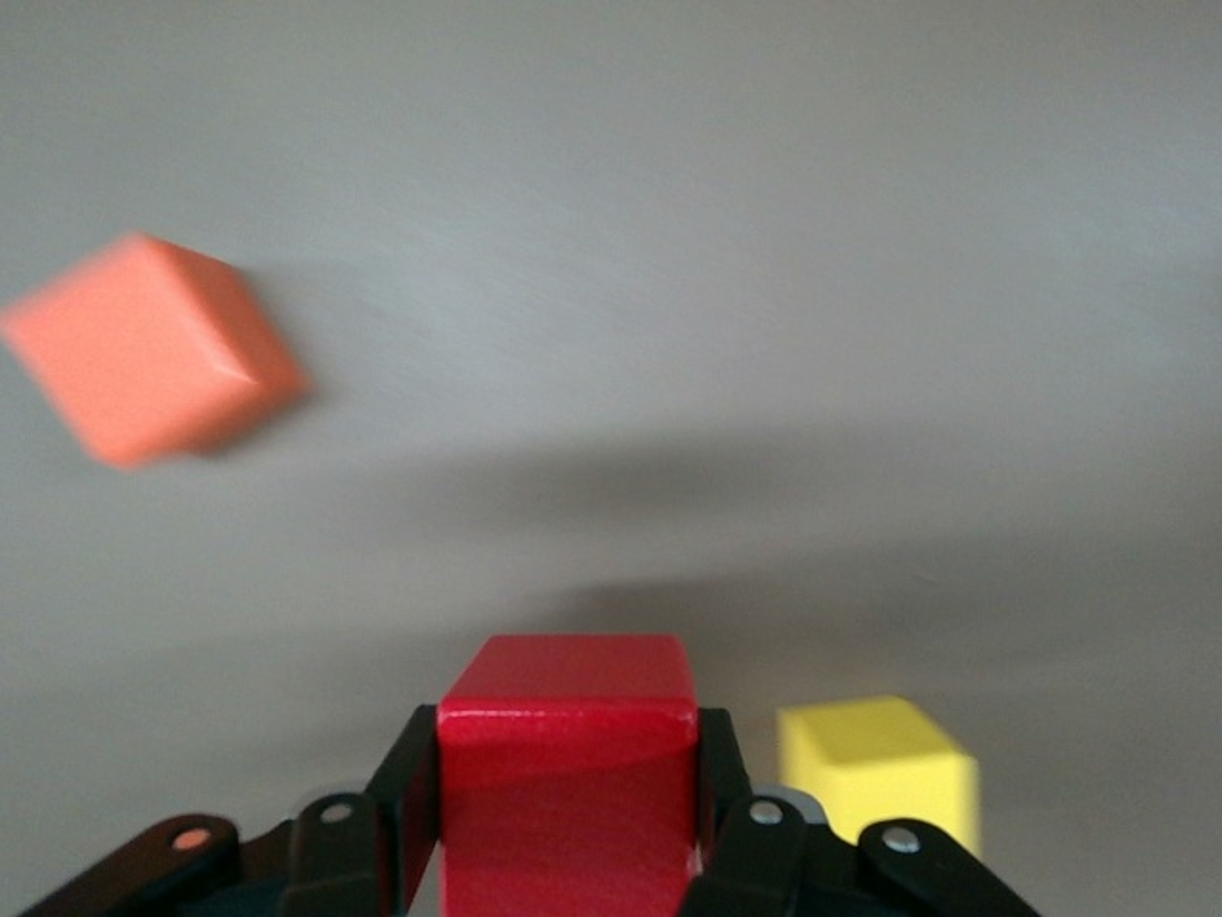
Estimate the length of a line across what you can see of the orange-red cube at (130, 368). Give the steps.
Physical size ≈ 6.9 cm
Edge pixels: (60, 412), (254, 293)
Apparent size = √((254 − 60)² + (412 − 293)²) = 228 px
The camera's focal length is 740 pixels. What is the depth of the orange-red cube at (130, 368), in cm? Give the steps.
Distance = focal length × physical size ÷ apparent size = 740 × 6.9 ÷ 228 = 22.4 cm
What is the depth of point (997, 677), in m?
0.300
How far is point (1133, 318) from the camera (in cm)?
28.6
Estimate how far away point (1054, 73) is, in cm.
27.3
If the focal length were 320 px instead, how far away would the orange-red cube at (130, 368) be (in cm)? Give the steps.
Distance = focal length × physical size ÷ apparent size = 320 × 6.9 ÷ 228 = 9.7 cm
